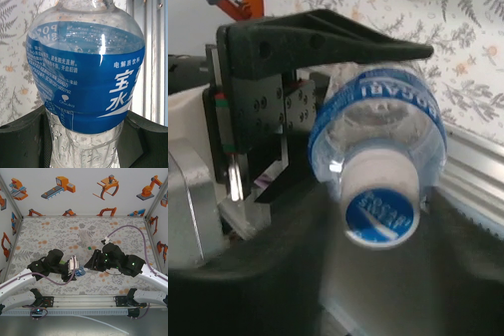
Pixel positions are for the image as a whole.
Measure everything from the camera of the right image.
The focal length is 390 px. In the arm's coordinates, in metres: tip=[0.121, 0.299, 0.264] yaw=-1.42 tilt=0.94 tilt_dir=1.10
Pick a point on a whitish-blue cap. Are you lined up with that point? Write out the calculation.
Whitish-blue cap: at (380, 204)
Spot straight below the gripper: (423, 174)
Offset right in the image ~ 0.011 m (measured in the arm's xy plane; from this camera angle, the point appears left of the landing spot)
Offset up in the image ~ 0.004 m
Image right, in the arm's axes = (cos(yaw), sin(yaw)) = (cos(-1.42), sin(-1.42)) = (0.150, -0.989)
Image up, in the arm's axes = (-sin(yaw), cos(yaw)) = (0.989, 0.150)
Move = offset right * image right + offset up * image up = 0.011 * (0.150, -0.989) + 0.004 * (0.989, 0.150) = (0.006, -0.010) m
New position = tip + move = (0.121, 0.299) + (0.006, -0.010) = (0.127, 0.289) m
Length of the move = sqrt(0.006**2 + (-0.010)**2) = 0.012 m
Lined up (within 0.02 m)? 0.012 < 0.02, so yes
